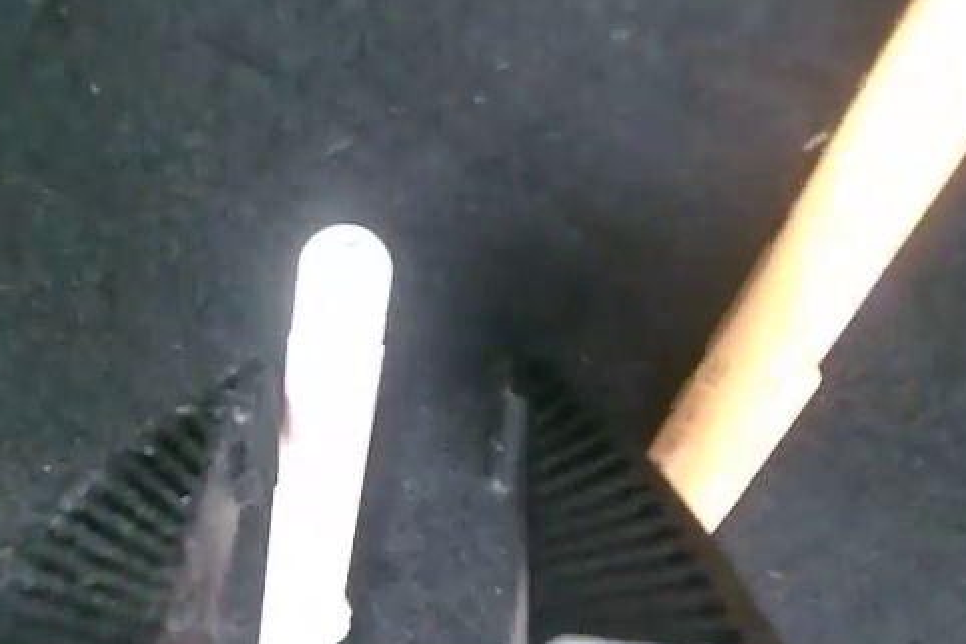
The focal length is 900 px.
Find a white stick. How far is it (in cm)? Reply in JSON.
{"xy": [345, 265], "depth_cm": 11.5}
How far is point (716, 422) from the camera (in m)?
0.119
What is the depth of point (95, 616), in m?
0.087
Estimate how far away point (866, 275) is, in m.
0.108
